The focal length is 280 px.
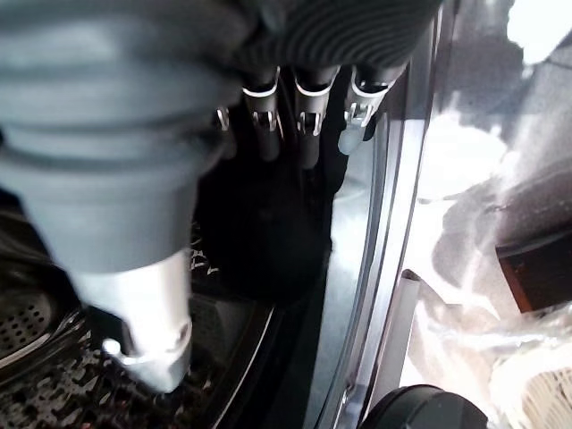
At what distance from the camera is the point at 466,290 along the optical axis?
21.51 inches

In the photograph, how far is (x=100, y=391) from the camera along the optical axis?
0.370 m

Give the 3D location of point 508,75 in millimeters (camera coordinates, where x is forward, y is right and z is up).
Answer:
(371, 313, 202)

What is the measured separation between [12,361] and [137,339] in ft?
1.560

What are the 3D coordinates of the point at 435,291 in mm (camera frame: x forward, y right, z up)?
(578, 333, -130)

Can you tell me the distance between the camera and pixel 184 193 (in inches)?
2.92

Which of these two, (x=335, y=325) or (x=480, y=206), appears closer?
(x=335, y=325)

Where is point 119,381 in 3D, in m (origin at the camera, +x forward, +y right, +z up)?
(0.383, -0.207, -0.207)

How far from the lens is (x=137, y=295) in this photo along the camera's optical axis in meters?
0.082

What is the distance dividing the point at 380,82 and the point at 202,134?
0.076 metres

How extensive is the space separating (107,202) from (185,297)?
0.039 m

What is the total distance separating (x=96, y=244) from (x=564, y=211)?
22.97 inches

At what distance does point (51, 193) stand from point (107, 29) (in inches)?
1.46

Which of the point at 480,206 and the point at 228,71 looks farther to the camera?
the point at 480,206

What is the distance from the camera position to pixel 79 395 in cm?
36.5

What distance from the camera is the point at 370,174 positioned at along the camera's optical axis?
229 millimetres

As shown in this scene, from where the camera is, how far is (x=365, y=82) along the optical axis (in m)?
0.111

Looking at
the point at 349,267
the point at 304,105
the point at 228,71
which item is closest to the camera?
the point at 228,71

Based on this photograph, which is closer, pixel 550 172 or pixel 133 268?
pixel 133 268

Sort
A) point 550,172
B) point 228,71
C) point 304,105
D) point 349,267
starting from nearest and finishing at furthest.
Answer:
point 228,71
point 304,105
point 349,267
point 550,172

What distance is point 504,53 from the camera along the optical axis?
1.194 ft

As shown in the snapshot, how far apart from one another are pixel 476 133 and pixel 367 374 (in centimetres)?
37.5

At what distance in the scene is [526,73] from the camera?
0.363m
